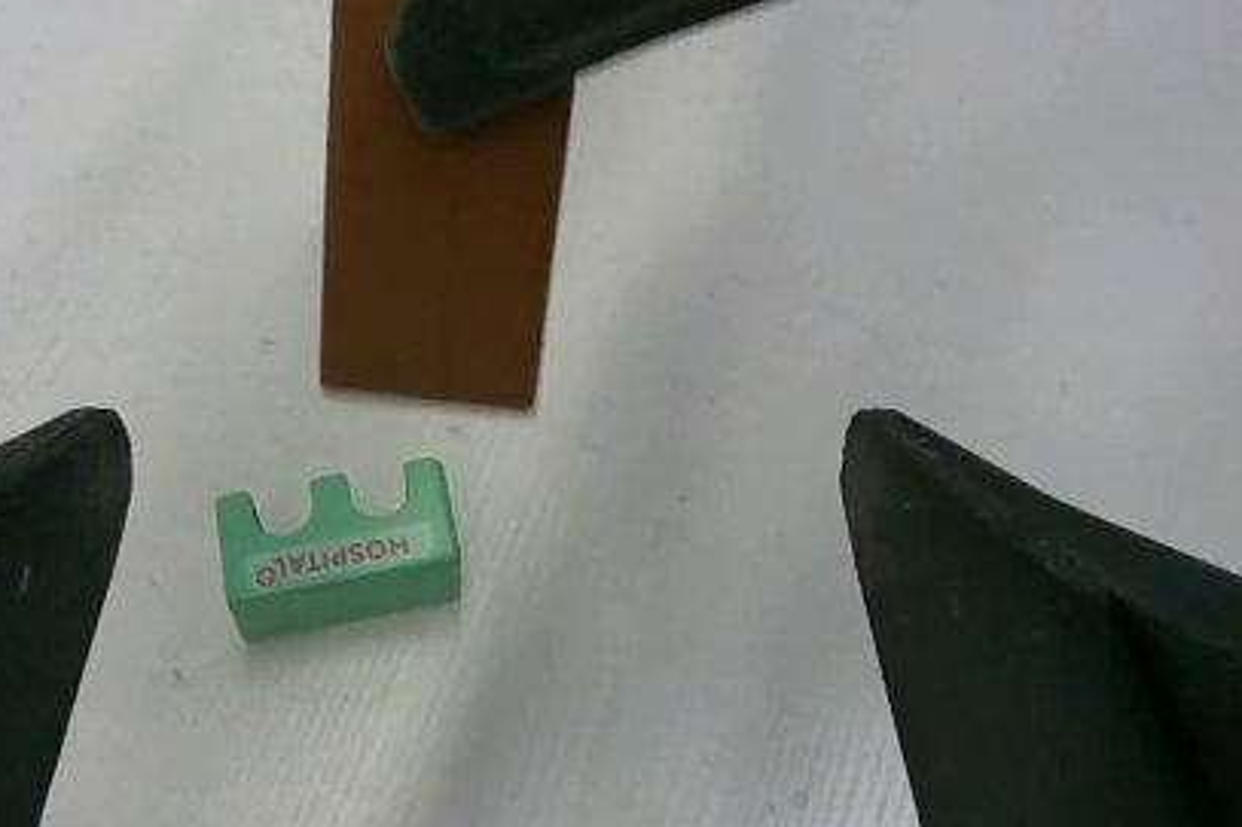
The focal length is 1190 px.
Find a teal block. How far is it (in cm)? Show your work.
Position in the image: (352, 566)
Endpoints: (224, 570), (452, 526)
Span in the image = √((452 − 224)² + (570 − 526)²) = 232 px
Actual span ≈ 5.8 cm
Distance = focal length × actual span ÷ span in the image = 1190 × 5.8 ÷ 232 = 29.8 cm
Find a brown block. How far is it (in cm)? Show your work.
Position in the image: (440, 230)
Endpoints: (326, 160), (561, 170)
Span in the image = √((561 − 326)² + (170 − 160)²) = 235 px
Actual span ≈ 2.9 cm
Distance = focal length × actual span ÷ span in the image = 1190 × 2.9 ÷ 235 = 14.7 cm
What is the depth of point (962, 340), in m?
0.387
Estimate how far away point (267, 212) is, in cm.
39.6
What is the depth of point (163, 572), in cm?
32.4
